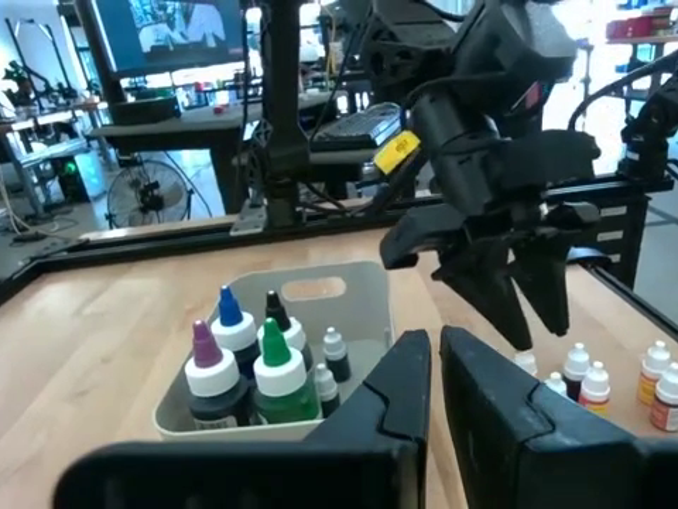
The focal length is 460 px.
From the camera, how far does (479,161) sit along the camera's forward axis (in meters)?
0.29

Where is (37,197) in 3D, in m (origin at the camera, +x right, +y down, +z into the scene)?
(-2.307, -0.440, 3.769)

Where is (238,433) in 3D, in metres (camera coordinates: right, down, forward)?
(-0.055, 0.098, 0.256)

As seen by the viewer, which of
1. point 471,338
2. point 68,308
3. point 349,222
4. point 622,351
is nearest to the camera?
point 471,338

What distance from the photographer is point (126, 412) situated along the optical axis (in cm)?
40.1

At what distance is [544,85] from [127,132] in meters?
1.19

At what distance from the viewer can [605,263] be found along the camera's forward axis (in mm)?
515

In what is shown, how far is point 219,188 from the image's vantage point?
117.4cm

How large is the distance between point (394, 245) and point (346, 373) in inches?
5.07

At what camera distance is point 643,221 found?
0.73 m

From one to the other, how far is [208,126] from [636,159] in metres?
0.93

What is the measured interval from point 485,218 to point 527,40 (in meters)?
0.11

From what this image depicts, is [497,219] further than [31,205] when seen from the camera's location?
No

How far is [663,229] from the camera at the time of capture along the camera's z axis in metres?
2.50

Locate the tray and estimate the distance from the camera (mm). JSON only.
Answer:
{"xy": [355, 306], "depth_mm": 422}

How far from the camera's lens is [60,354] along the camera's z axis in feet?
1.65

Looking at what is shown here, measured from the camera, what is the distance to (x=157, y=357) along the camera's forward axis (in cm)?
47.3

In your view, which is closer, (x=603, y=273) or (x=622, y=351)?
(x=622, y=351)
